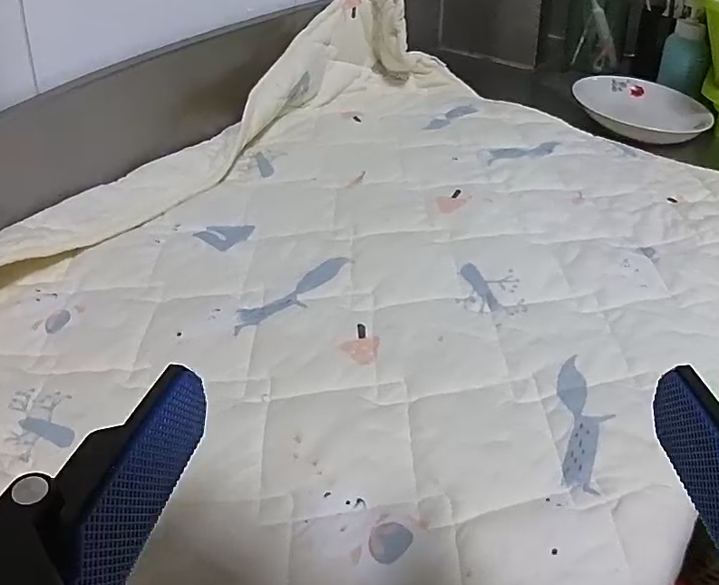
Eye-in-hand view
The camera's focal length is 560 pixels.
(1) Check whether the distance from the camera to the spot at (661, 200) is below 1000 mm.
Solution: yes
(2) Who is nearer to the camera, the spot at (268, 128) or the spot at (102, 160)?
Solution: the spot at (102, 160)
(3) Is the spot at (188, 527) more in the foreground than the spot at (455, 57)?
Solution: yes
(4) Depth order question: does the spot at (438, 211) come after the spot at (107, 337) going away from the camera?
Solution: yes
